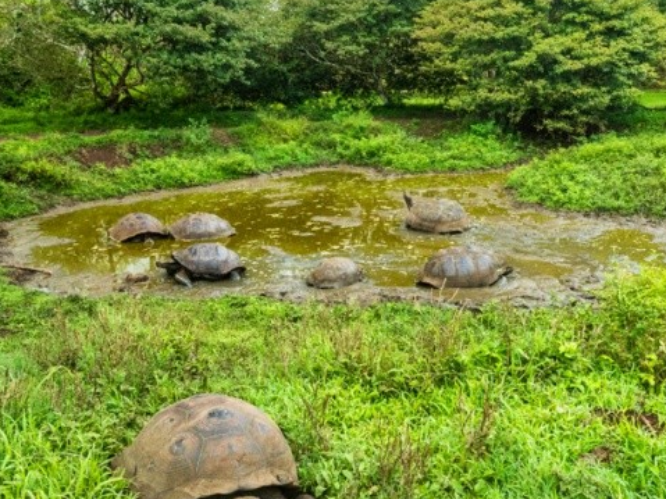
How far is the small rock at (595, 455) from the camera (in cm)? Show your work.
Opposite edges: (581, 455), (613, 454)
Real size ≈ 21.3 cm
Size in the image = √((613 − 581)² + (455 − 454)²) = 32 px
Focal length ≈ 600 px
Distance from the camera = focal length × real size / size in the image = 600 × 21.3 / 32 = 399.4 cm
